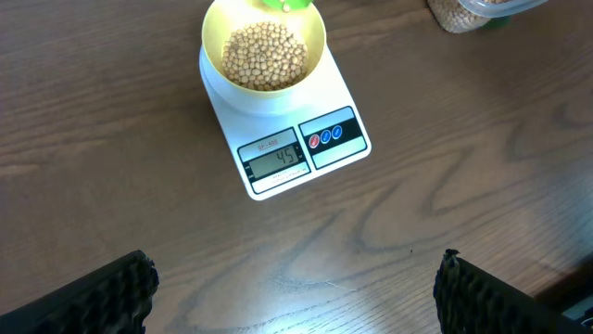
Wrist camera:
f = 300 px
the pale yellow bowl at (232,22) vert. offset from the gripper's centerline, wrist cam (meters):
up by 0.070
hand lateral shift for the pale yellow bowl at (232,22) (meters):
left by 0.071
gripper approach offset of the white scale at (295,134) (meters):
0.247
the display at (283,158) left-right relation to gripper:
left
the display at (283,158) z-depth (meters):
0.333
the pale yellow bowl at (232,22) depth (meters):
0.316
